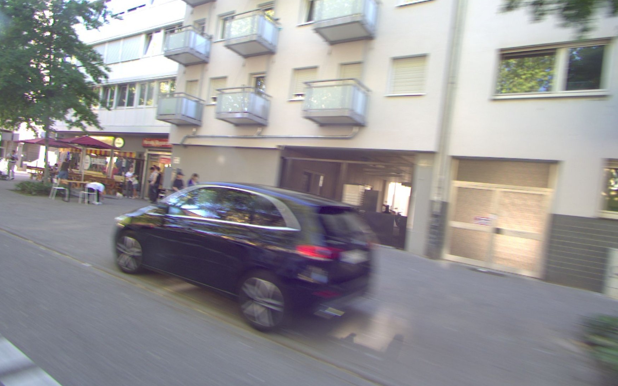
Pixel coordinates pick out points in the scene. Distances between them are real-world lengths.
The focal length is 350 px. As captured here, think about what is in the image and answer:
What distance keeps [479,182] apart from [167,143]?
15.0 m

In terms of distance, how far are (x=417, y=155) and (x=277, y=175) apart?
5371 millimetres

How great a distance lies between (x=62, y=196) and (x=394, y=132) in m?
14.1

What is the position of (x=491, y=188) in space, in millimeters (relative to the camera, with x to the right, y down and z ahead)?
(5103, -124, 9804)

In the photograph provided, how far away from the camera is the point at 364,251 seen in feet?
14.3

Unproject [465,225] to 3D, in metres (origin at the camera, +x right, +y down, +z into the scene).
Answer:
(4.52, 0.91, 10.12)

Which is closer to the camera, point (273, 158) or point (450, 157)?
point (450, 157)

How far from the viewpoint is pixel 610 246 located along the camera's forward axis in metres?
8.06

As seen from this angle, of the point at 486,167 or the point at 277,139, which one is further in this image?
the point at 277,139

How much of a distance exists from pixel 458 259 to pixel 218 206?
807cm

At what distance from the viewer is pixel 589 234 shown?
831 centimetres

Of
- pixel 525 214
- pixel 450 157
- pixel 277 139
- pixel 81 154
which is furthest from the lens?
pixel 81 154

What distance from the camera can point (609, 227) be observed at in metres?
8.11

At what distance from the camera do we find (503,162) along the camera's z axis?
32.0 ft

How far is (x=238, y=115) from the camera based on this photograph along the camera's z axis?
42.6 feet

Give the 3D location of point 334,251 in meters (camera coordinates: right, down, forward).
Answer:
(0.28, 0.63, 3.89)

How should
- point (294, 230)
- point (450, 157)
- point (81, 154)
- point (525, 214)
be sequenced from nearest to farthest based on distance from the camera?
point (294, 230) → point (525, 214) → point (450, 157) → point (81, 154)

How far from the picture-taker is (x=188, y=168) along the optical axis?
650 inches

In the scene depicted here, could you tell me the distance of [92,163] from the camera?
2342cm

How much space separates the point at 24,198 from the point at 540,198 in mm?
16947

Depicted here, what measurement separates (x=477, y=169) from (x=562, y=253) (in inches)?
114

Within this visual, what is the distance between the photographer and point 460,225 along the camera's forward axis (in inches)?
403

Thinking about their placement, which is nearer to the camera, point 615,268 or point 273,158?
point 615,268
